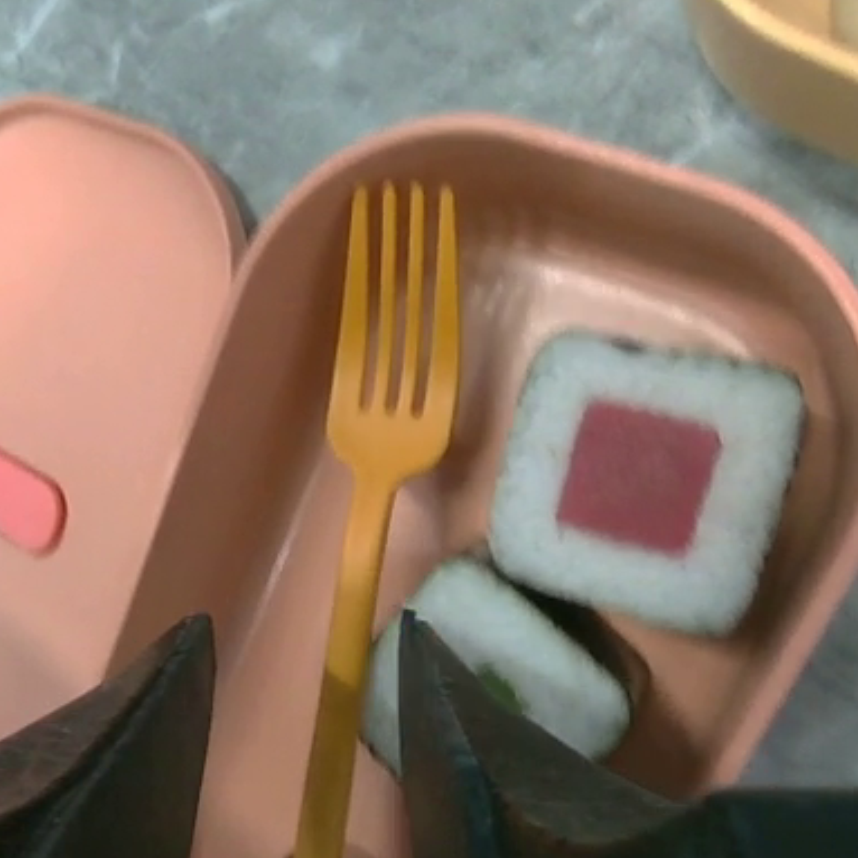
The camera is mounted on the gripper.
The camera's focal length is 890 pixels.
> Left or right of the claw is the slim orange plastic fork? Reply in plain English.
Right!
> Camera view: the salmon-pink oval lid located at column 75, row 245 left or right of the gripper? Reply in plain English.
From what I can see, left.
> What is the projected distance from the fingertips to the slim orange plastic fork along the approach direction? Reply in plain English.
3.6 cm.
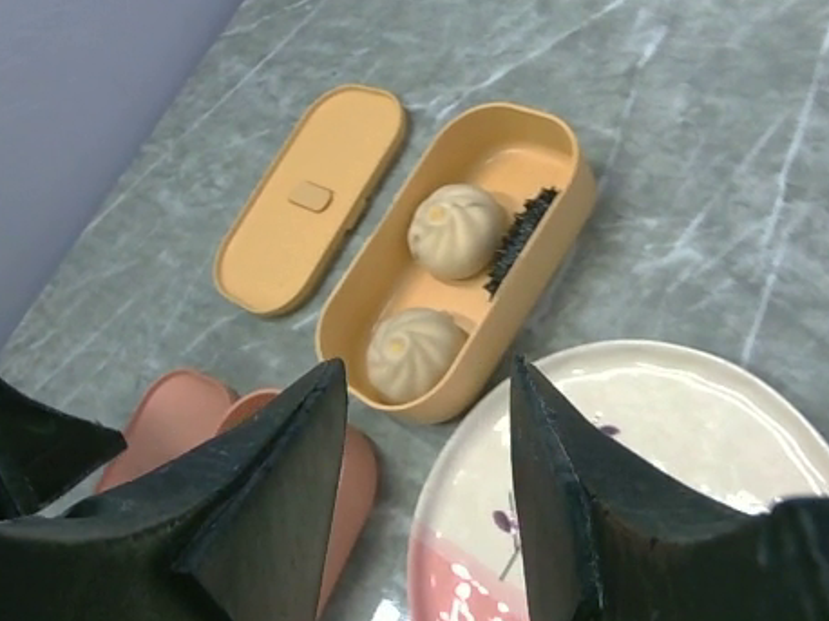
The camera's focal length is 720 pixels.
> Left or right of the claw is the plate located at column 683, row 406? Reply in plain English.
Right!
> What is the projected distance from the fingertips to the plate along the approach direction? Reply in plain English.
9.2 cm.
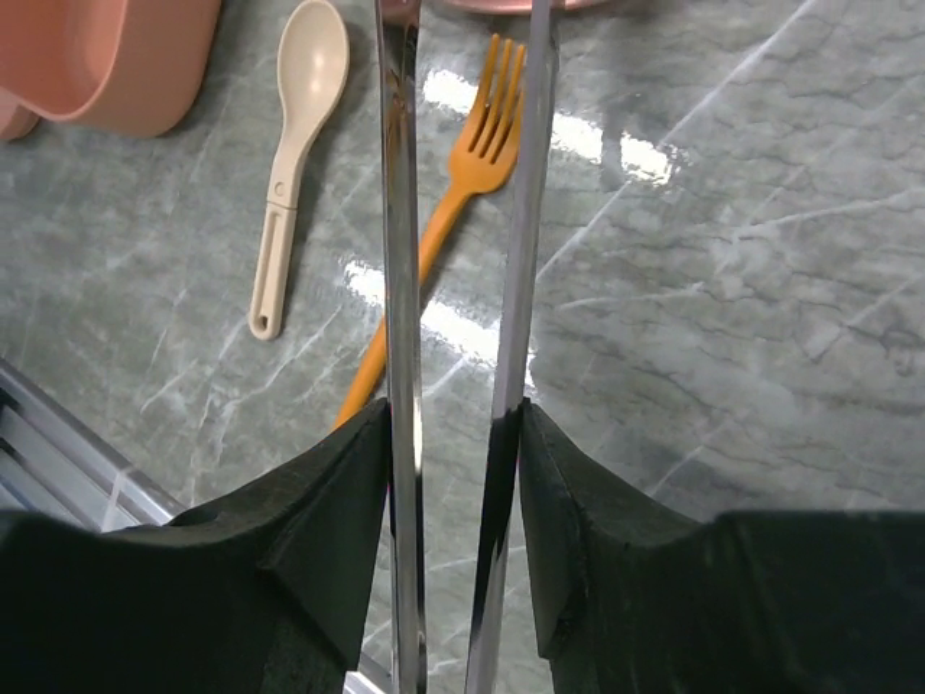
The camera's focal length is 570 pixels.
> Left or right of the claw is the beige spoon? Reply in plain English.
Left!
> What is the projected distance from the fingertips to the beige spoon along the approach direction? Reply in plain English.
13.6 cm.
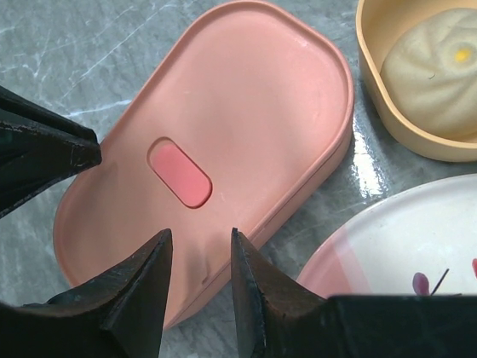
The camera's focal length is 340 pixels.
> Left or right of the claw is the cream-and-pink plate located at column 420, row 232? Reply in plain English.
Right!
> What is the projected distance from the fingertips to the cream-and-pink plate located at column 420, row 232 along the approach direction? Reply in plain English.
1.2 cm.
